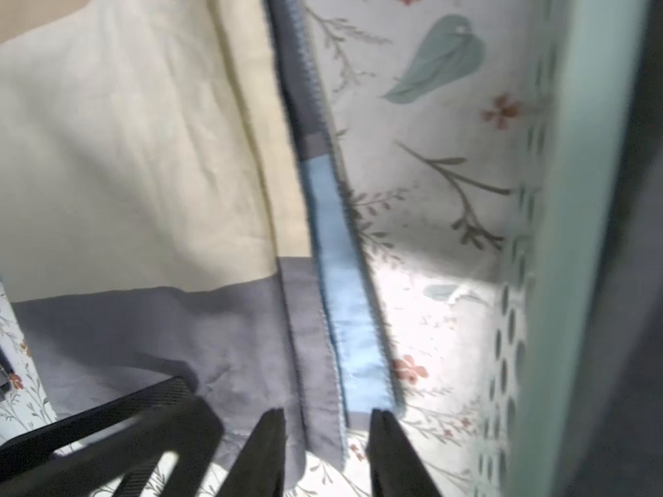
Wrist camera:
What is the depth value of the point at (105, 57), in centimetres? Depth: 11.5 cm.
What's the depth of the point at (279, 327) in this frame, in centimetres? Roughly 14.4 cm from the viewpoint.
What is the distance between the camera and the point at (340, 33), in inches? Maybe 4.6 in.
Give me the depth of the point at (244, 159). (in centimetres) 12.2 cm.
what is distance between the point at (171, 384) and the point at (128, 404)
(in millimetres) approx 20 mm
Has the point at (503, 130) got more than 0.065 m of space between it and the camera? Yes.
